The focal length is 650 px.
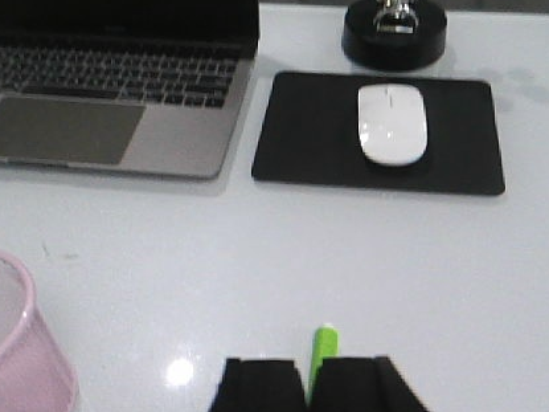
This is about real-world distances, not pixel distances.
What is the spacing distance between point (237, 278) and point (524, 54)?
391 mm

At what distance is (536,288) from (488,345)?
0.063 metres

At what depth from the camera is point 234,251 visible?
0.487 meters

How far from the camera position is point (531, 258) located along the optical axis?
47.0 centimetres

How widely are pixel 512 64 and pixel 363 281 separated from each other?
0.316m

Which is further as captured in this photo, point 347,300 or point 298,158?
point 298,158

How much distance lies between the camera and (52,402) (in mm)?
378

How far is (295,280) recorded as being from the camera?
465 millimetres

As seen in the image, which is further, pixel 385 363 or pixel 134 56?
pixel 134 56

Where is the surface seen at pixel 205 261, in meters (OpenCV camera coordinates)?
(-0.051, 0.041, 0.481)

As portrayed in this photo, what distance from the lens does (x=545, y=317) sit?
434 mm

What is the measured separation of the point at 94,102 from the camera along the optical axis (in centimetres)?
60.9

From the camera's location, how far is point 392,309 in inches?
17.48

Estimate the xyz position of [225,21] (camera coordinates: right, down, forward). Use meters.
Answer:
(-0.049, -0.185, 0.669)

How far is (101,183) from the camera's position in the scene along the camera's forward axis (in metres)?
0.545

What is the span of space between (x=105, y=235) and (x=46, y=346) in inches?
5.92

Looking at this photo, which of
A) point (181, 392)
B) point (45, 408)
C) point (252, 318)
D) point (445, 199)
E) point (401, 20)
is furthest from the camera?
point (401, 20)

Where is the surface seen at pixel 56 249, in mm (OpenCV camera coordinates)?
(-163, 33, 494)

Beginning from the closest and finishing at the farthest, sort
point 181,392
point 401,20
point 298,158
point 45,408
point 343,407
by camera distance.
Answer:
point 343,407, point 45,408, point 181,392, point 298,158, point 401,20

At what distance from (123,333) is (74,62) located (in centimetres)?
32.8

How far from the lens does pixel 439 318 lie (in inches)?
17.21

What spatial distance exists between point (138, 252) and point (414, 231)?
20.9 cm

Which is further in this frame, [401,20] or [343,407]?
[401,20]
